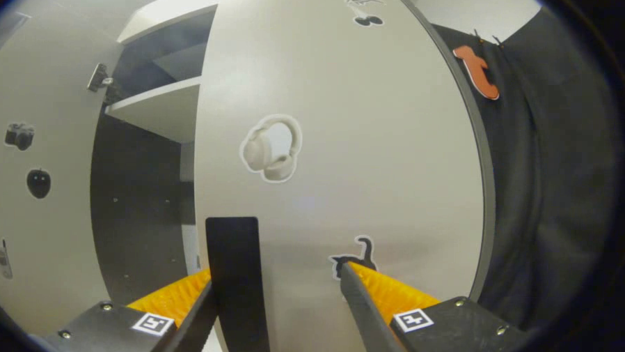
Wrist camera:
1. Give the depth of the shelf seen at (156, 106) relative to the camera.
about 26.7 centimetres
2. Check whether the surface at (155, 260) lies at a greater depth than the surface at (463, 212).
yep
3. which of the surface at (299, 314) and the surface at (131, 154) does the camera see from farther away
the surface at (131, 154)
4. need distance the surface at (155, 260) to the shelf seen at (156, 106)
about 34.1 centimetres
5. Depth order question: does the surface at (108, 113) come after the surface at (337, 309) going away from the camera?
yep
